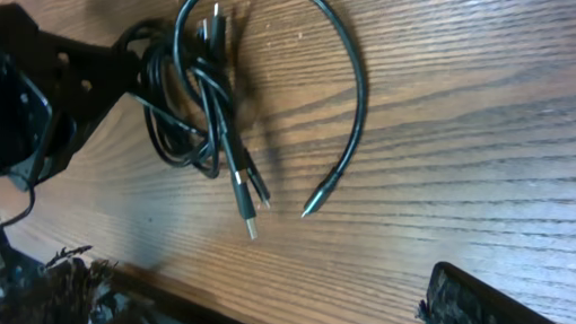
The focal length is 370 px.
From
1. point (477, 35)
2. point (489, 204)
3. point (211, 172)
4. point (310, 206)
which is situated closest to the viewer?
point (477, 35)

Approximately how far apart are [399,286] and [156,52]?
0.730ft

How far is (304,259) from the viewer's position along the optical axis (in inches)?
10.34

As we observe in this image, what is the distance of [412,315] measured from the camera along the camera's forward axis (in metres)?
0.23

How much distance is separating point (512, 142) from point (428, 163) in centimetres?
3.7

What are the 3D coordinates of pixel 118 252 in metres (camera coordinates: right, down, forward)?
(-0.208, 0.110, 0.440)

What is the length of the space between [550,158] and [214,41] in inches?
7.21

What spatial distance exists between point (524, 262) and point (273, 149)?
145 mm

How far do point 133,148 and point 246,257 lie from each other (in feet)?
0.48

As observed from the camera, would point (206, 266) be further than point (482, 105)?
Yes

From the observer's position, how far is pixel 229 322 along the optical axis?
34.2 cm

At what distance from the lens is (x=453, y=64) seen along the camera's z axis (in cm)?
16.5

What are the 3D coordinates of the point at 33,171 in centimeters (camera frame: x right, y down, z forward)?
(-14.6, 0.5, 20.1)

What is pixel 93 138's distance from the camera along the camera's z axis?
372 millimetres

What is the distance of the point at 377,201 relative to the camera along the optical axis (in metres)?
0.21

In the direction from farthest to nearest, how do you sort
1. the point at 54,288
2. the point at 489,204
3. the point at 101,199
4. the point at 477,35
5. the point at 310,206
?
the point at 101,199 → the point at 310,206 → the point at 489,204 → the point at 477,35 → the point at 54,288

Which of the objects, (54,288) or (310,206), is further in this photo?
(310,206)

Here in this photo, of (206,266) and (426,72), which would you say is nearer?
(426,72)

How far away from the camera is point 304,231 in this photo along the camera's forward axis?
0.25 m

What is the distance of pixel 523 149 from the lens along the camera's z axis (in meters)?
0.16

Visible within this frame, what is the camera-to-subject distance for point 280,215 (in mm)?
259

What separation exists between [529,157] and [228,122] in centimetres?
15.2

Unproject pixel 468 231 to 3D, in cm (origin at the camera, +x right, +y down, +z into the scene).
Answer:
(9.0, 3.5, 19.0)
